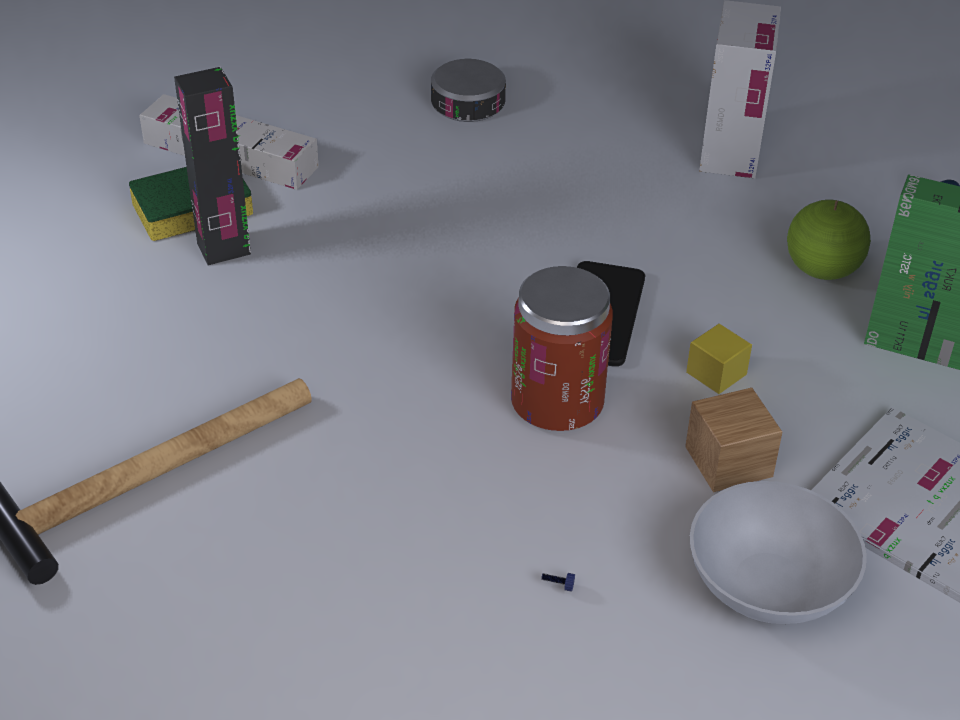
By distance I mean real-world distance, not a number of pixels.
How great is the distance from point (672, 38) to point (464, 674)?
971mm

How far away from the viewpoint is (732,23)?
1.607m

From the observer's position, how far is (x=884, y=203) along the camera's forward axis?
1647 mm

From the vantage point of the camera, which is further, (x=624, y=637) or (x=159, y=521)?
(x=159, y=521)

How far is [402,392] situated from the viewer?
4.669ft

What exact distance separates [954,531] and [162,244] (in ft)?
2.677

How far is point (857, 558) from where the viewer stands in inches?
48.68

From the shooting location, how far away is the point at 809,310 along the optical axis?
1516 millimetres

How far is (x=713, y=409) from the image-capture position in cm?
133.0

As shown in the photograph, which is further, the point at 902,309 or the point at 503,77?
the point at 503,77

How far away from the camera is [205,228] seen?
1.523 m

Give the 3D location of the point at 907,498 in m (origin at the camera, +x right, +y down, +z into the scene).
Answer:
(0.365, 0.118, 1.323)

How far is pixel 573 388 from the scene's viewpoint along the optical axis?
1347mm

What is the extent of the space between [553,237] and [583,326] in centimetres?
30.7

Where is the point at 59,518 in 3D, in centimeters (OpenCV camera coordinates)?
(-34.9, 13.1, 128.5)

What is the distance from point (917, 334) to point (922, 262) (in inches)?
3.28

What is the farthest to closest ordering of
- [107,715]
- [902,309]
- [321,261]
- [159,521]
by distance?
[321,261] → [902,309] → [159,521] → [107,715]
